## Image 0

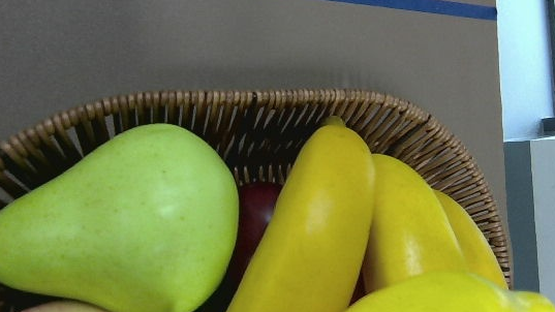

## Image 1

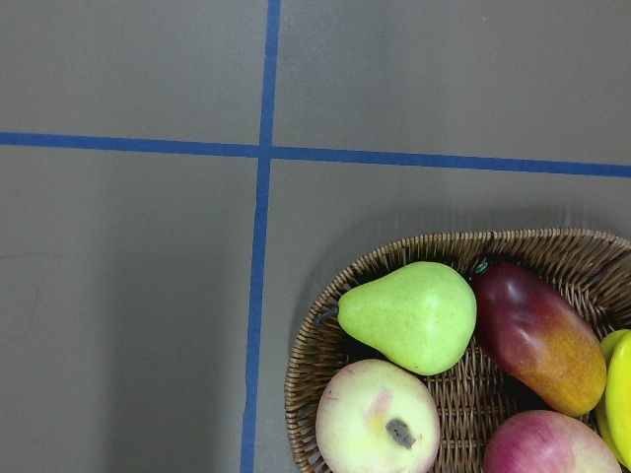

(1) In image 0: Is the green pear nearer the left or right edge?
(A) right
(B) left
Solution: (B)
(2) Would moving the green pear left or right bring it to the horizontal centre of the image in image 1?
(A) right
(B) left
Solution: (B)
